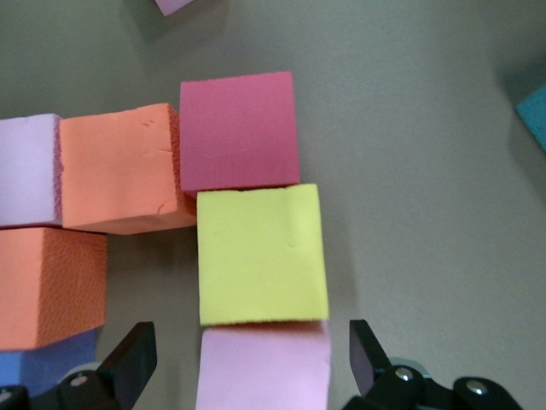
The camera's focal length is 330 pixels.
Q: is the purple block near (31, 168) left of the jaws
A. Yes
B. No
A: A. Yes
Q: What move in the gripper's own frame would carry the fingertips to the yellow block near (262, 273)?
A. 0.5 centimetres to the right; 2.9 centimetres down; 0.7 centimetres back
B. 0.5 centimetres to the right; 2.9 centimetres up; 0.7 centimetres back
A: B. 0.5 centimetres to the right; 2.9 centimetres up; 0.7 centimetres back
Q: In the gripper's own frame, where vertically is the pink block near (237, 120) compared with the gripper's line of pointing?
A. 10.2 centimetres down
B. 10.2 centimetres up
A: B. 10.2 centimetres up
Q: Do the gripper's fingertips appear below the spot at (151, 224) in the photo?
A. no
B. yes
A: B. yes
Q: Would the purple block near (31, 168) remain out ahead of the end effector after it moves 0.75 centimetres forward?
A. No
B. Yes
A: B. Yes
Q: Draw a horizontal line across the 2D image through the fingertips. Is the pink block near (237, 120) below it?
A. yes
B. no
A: B. no
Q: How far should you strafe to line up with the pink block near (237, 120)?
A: 0.8 centimetres to the left.
